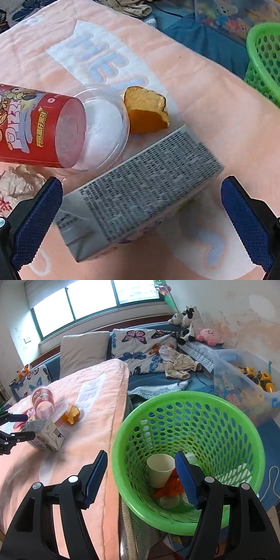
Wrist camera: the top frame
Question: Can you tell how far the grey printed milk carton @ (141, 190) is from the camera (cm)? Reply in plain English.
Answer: Roughly 12.0 centimetres from the viewpoint.

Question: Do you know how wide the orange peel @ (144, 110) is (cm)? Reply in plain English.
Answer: I'd put it at 3.9 centimetres.

